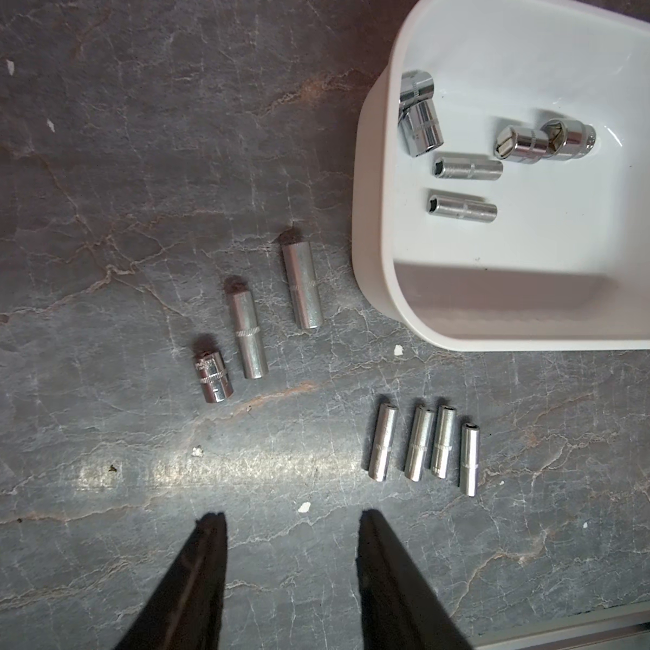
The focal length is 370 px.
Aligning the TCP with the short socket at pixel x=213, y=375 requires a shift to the left.
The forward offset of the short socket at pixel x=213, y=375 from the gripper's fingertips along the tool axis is 4.2 in.
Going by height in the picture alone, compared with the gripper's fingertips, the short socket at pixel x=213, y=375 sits higher.
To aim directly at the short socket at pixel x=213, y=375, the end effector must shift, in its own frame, down.
